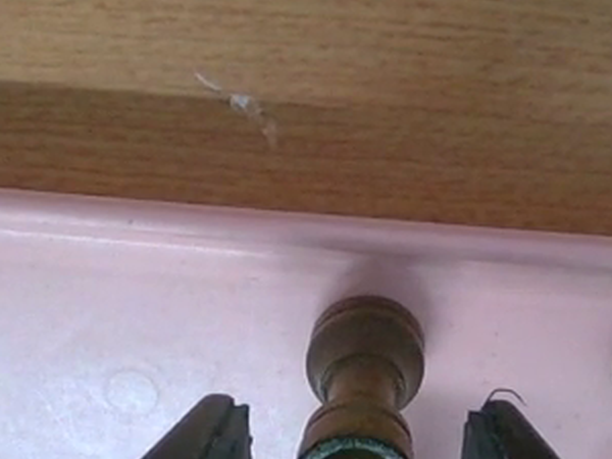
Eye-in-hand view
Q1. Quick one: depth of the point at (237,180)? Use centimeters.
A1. 11.4 cm

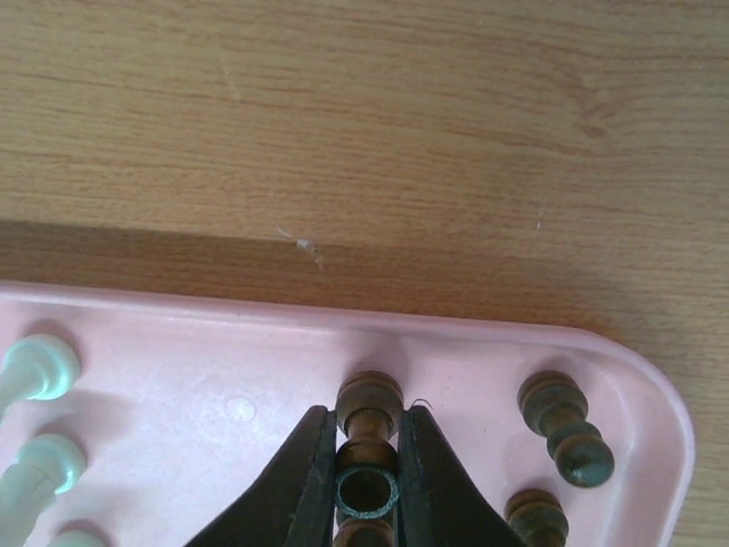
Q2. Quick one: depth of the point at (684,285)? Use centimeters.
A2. 10.4 cm

